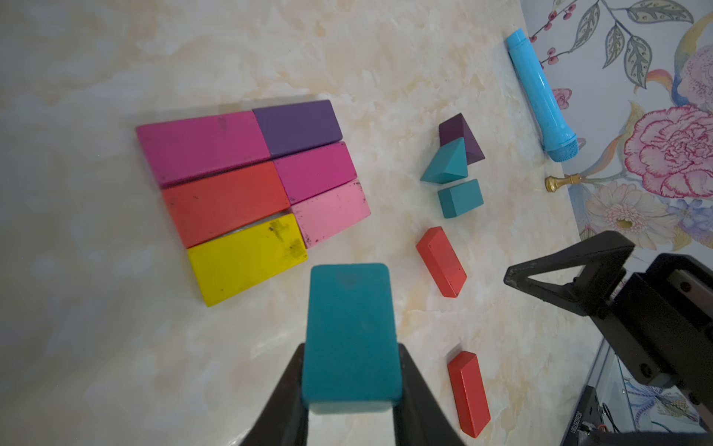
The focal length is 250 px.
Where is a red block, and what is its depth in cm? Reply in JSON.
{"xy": [434, 246], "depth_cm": 23.3}
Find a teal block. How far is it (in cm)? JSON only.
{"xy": [345, 387], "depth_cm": 7.0}
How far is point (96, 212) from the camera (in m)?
0.118
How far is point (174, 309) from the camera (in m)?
0.130
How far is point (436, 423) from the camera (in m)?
0.060
